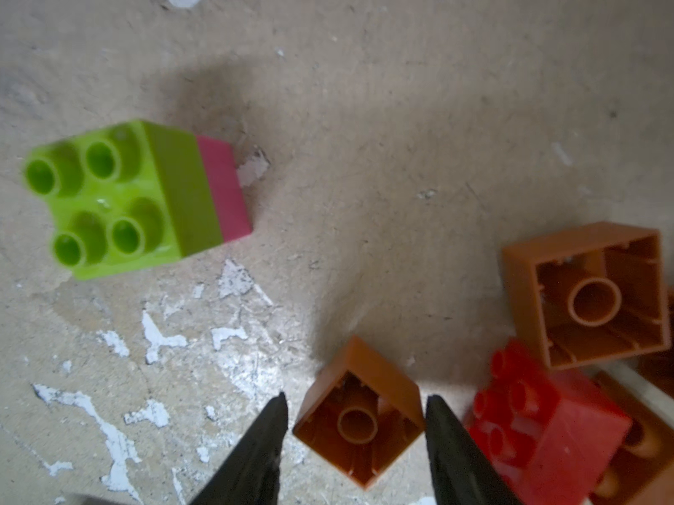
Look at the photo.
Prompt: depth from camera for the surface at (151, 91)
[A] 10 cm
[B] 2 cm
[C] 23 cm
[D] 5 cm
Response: A

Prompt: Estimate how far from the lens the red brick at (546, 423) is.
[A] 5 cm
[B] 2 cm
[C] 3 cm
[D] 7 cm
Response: D

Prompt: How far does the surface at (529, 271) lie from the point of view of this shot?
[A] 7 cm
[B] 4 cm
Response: A

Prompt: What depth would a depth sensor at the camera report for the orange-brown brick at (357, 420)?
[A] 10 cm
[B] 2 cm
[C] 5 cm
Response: A

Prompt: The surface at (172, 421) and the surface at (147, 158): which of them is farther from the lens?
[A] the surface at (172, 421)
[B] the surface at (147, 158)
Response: A

